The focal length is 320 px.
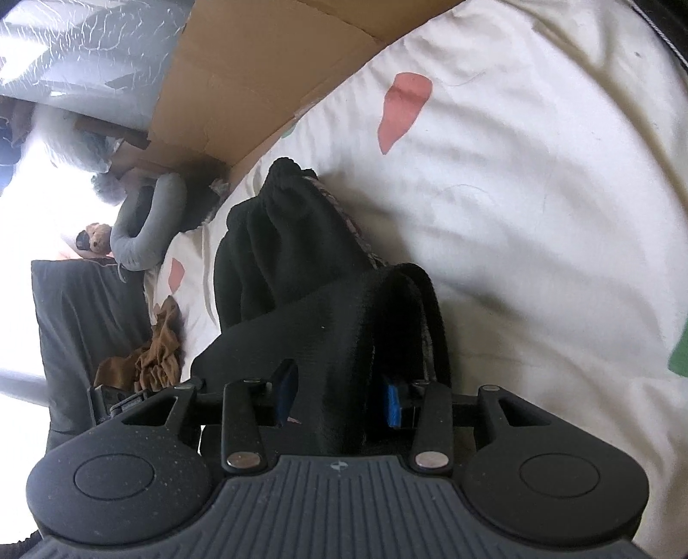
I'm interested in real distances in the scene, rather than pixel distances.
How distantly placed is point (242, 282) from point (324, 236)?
0.12 metres

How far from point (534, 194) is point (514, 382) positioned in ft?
0.29

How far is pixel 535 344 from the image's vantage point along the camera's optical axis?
11.7 centimetres

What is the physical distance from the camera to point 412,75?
0.690 feet

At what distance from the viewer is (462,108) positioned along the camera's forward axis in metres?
0.17

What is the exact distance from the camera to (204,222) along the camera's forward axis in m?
0.62

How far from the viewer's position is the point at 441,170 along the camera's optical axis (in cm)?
17.8

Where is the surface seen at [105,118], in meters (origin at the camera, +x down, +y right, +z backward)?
(-0.393, -0.540, -0.495)

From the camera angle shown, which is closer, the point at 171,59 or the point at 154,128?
the point at 171,59

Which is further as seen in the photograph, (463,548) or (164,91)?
(164,91)

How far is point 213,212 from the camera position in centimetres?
62.8

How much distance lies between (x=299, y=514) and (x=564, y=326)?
120mm

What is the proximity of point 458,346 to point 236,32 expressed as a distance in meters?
0.39

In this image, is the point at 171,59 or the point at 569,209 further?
the point at 171,59

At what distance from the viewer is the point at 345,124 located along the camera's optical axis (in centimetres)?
28.0

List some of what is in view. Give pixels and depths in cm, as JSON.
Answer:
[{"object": "grey pillow", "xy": [145, 227], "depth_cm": 62.3}, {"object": "brown garment", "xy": [145, 361], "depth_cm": 60.6}]

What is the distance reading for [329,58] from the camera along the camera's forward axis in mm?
301

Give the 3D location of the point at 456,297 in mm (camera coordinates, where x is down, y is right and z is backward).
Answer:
(3, 58, -156)
